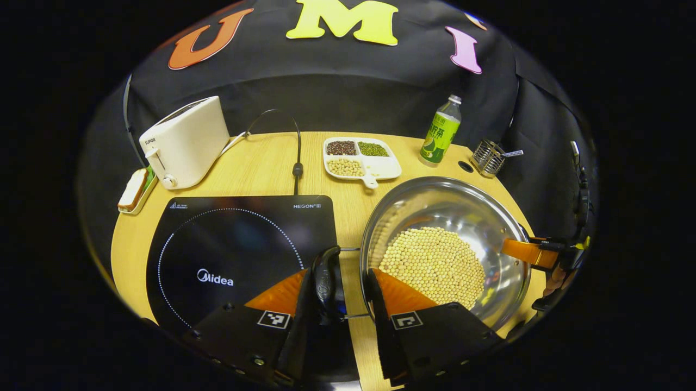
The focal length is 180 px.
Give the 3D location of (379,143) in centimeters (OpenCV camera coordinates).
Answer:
(8.2, -15.5, 40.5)

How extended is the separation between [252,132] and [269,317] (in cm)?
57.4

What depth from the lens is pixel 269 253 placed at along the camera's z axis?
153 mm

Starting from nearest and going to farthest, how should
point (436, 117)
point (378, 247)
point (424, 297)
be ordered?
1. point (424, 297)
2. point (378, 247)
3. point (436, 117)

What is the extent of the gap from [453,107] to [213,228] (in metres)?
0.474

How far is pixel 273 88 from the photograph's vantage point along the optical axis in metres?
0.387

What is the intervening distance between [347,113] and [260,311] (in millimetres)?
596

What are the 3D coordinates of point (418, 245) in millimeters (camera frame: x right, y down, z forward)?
(96, 71, 209)

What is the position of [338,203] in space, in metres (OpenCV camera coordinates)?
(-0.013, 0.010, 0.270)

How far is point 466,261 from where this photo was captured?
195 millimetres

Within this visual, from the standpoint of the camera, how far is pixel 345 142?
385 mm

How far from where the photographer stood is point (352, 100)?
48.4 centimetres

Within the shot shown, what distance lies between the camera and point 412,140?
18.55 inches

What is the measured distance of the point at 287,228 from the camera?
0.176m

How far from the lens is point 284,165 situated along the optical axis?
1.063 ft

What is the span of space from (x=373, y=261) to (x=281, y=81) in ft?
1.825

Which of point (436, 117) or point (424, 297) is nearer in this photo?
point (424, 297)

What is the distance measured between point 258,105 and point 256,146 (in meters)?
0.195

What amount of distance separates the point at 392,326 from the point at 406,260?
14.3cm

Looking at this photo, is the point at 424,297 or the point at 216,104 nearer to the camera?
the point at 424,297

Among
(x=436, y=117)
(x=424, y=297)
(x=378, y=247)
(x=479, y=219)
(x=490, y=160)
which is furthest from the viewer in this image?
(x=490, y=160)

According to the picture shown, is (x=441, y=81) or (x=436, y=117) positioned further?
(x=441, y=81)

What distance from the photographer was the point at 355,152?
14.10 inches
